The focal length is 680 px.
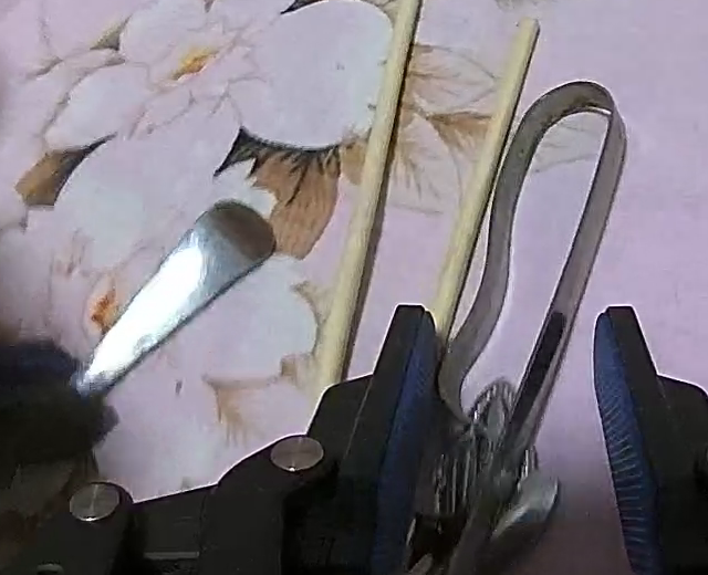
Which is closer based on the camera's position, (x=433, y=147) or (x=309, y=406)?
(x=309, y=406)

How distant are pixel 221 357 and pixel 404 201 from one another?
5.3cm

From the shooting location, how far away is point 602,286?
0.424ft

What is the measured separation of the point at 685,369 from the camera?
11.7 centimetres

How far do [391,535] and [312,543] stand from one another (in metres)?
0.010

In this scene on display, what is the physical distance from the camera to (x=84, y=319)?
150 millimetres

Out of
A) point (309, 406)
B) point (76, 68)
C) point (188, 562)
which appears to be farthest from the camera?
point (76, 68)

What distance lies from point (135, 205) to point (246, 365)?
0.169ft

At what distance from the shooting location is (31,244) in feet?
0.538

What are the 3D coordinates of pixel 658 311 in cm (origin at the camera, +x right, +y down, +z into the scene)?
(5.9, 0.6, 12.3)

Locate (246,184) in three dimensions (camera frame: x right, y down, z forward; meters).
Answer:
(-0.026, -0.024, 0.159)

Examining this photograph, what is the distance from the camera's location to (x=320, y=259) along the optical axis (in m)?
0.148

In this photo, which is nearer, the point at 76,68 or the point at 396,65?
the point at 396,65

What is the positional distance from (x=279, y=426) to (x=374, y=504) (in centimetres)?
5.8

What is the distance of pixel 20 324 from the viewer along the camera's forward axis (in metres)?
0.153

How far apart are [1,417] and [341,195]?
0.090 m

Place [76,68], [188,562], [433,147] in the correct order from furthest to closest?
[76,68]
[433,147]
[188,562]

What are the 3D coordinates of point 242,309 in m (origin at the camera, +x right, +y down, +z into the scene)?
(-0.024, 0.005, 0.146)

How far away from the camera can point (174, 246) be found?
0.155 meters

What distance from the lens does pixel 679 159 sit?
0.449ft

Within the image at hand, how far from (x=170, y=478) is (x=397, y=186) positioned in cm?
8.1

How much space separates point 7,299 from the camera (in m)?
0.158

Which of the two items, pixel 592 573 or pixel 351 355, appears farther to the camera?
pixel 351 355
